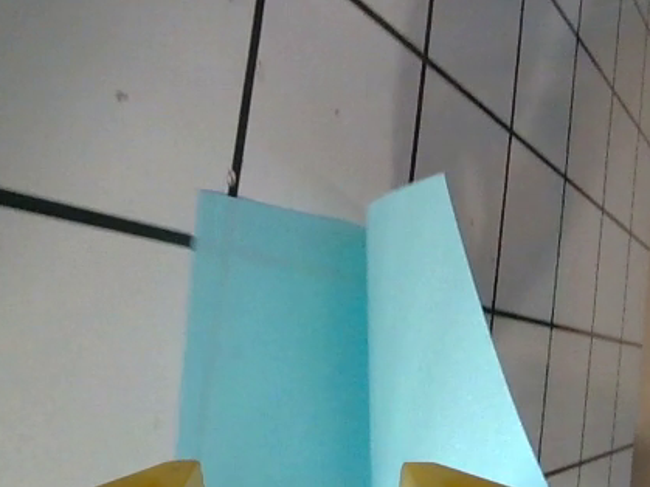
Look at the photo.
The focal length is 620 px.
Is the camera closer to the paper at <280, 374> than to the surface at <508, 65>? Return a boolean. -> true
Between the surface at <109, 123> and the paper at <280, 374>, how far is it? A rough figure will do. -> 96 millimeters
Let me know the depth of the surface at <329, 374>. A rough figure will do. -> 219 millimeters
